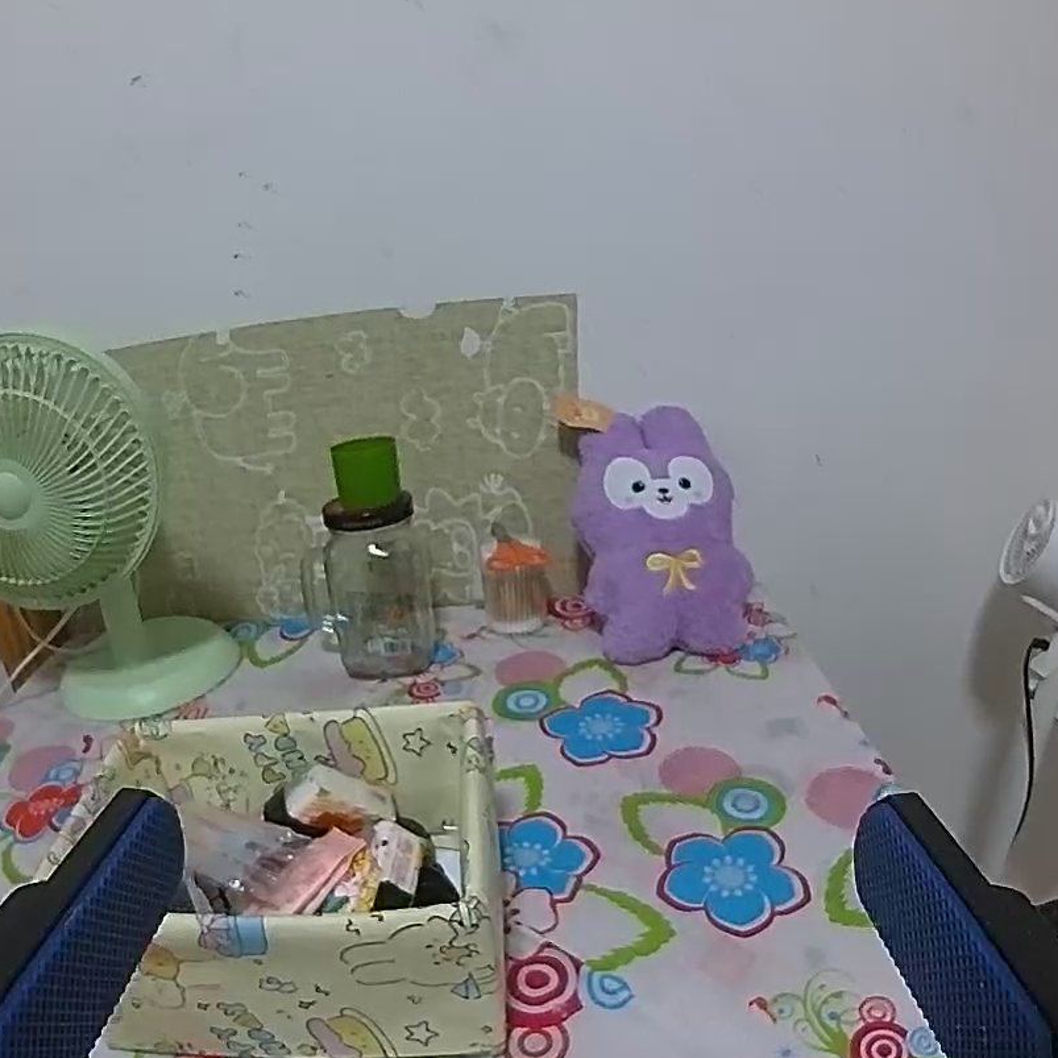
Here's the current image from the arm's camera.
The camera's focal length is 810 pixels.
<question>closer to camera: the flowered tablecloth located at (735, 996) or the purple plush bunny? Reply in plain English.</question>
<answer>The flowered tablecloth is in front.</answer>
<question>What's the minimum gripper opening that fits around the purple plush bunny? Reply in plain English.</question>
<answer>Somewhere near 122 millimeters.</answer>
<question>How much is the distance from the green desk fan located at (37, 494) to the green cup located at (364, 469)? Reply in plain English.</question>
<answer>Around 244 millimeters.</answer>
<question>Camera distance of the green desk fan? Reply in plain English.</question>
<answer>493 millimeters, roughly.</answer>
